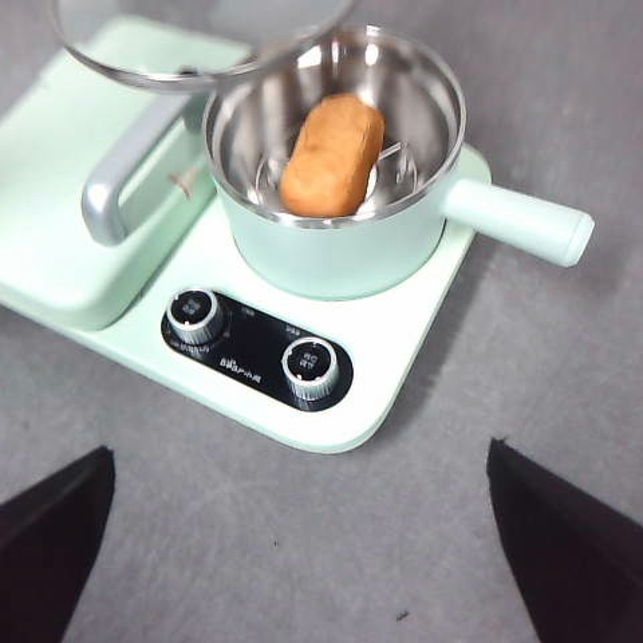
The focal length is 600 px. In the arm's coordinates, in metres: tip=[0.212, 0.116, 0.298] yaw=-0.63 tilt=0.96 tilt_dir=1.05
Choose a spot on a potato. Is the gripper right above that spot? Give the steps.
Potato: pixel (334, 154)
Going straight down, the gripper lands at: (369, 631)
Offset right in the image ≈ 0.000 m
Offset up in the image ≈ 0.234 m
Image right, in the arm's axes = (cos(yaw), sin(yaw)) = (cos(-0.63), sin(-0.63)) = (0.808, -0.589)
Image up, in the arm's axes = (-sin(yaw), cos(yaw)) = (0.589, 0.808)
Move = offset right * image right + offset up * image up = 0.000 * (0.808, -0.589) + 0.234 * (0.589, 0.808) = (0.138, 0.189) m
Target = tip + move = (0.212, 0.116) + (0.138, 0.189) = (0.350, 0.305) m
Length of the move = sqrt(0.138^2 + 0.189^2) = 0.234 m
Lined up (within 0.02 m)? 0.234 >= 0.02, so no
